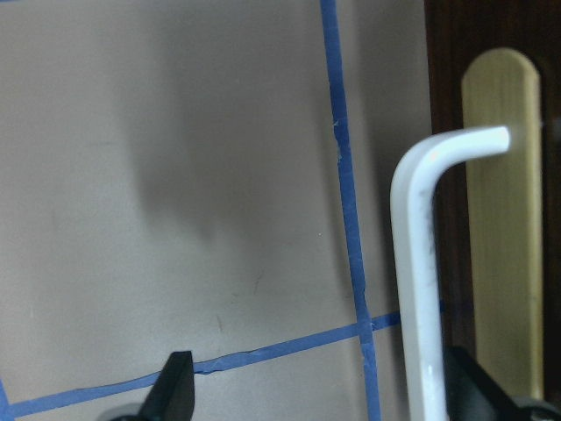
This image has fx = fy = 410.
What's the distance from my viewpoint to the white handle located at x=416, y=263?
(A) 0.16 m
(B) 0.67 m
(C) 0.33 m

A

How far to the left or right of where the gripper is pointing is the white handle located at x=416, y=263?
(A) 0.04 m to the right
(B) 0.04 m to the left

A

